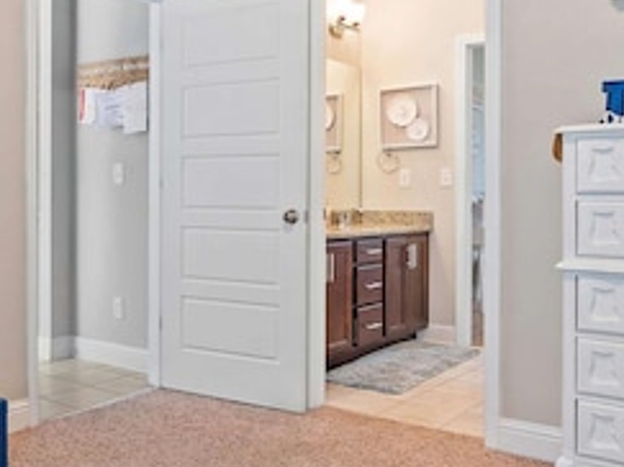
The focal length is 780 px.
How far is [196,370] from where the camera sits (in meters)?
3.89

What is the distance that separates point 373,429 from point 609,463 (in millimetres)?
1122

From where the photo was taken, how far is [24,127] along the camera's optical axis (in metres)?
3.13

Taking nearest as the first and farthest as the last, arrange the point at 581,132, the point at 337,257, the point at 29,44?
the point at 581,132
the point at 29,44
the point at 337,257

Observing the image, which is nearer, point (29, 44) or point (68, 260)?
point (29, 44)

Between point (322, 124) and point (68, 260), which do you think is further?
point (68, 260)

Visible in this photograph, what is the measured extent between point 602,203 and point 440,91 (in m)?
3.13

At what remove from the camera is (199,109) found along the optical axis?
382 centimetres

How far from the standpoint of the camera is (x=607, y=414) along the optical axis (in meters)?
2.52

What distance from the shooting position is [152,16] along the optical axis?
3.92 m

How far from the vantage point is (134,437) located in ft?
10.4

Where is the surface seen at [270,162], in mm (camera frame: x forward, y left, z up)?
(3637, 211, 336)

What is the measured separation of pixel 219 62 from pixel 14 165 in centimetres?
117

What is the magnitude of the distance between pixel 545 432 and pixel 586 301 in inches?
31.7

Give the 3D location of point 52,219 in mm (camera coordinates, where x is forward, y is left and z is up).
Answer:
(4639, 1626, 90)

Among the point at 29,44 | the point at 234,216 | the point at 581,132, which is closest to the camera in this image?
the point at 581,132

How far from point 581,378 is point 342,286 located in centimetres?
214

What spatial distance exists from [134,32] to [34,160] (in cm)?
146

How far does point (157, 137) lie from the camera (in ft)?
13.0

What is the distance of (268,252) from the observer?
3670mm

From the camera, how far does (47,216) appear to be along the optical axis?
4.63 meters

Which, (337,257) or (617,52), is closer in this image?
(617,52)

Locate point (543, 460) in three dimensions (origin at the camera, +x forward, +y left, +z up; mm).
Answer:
(3138, -847, -855)
